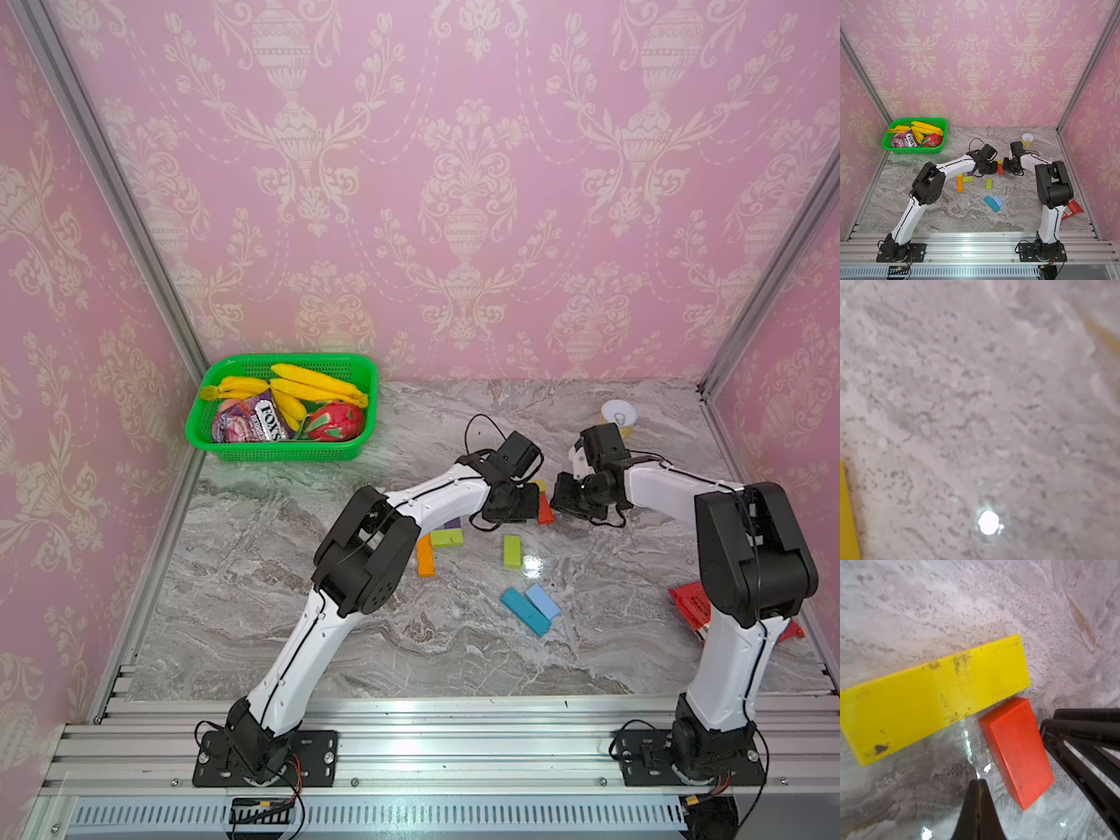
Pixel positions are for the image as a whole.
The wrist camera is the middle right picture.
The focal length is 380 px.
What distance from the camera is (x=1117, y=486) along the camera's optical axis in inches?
3.32

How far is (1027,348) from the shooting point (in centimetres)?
8.9

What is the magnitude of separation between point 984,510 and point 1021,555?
1.3 cm

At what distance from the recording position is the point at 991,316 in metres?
0.091

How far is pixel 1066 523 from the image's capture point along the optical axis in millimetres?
86

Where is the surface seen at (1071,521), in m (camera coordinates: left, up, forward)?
(-0.020, -0.021, 0.086)

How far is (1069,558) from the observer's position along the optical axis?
0.280 feet

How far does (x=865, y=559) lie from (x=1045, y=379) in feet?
0.203

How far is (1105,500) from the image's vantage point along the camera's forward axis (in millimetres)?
85

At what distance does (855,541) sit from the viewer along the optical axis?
0.093 metres

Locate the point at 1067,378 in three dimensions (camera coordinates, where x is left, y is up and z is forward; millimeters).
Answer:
(-18, 7, 87)

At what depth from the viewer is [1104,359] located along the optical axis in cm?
8.6

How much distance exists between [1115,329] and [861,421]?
61 millimetres

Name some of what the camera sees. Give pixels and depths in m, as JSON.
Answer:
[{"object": "table", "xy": [960, 393], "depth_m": 0.092}]

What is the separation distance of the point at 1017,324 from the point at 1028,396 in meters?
0.015
